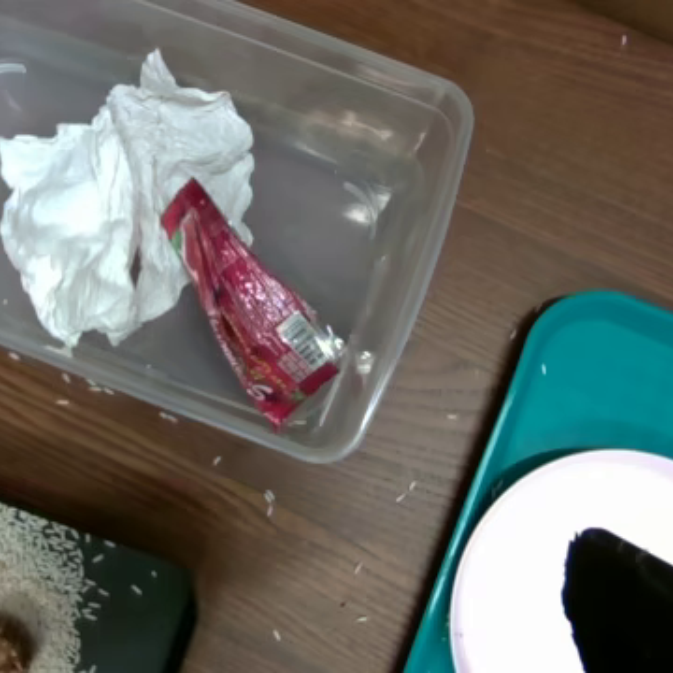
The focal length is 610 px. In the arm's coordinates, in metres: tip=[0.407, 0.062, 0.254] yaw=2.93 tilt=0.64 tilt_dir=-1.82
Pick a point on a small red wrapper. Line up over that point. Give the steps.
Small red wrapper: pixel (279, 348)
Where the gripper would land: (264, 480)
Gap right in the picture ≈ 0.007 m
Gap up in the picture ≈ 0.074 m
Picture right, in the arm's axes = (cos(yaw), sin(yaw)) = (cos(2.93), sin(2.93)) = (-0.978, 0.210)
Picture up, in the arm's axes = (-sin(yaw), cos(yaw)) = (-0.210, -0.978)
Move = gap right × picture right + gap up × picture up = 0.007 × (-0.978, 0.210) + 0.074 × (-0.210, -0.978) = (-0.022, -0.071) m
Target = tip + move = (0.407, 0.062) + (-0.022, -0.071) = (0.385, -0.009) m
Length of the move = √((-0.022)² + (-0.071)²) = 0.074 m
Lined up before moving (within 0.02 m)? 0.074 ≥ 0.02, so no
